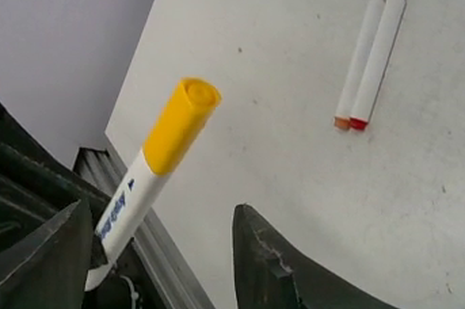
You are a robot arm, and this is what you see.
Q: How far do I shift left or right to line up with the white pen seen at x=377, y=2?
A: Looks like 14.2 cm right.
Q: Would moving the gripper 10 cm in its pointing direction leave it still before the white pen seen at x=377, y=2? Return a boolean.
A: True
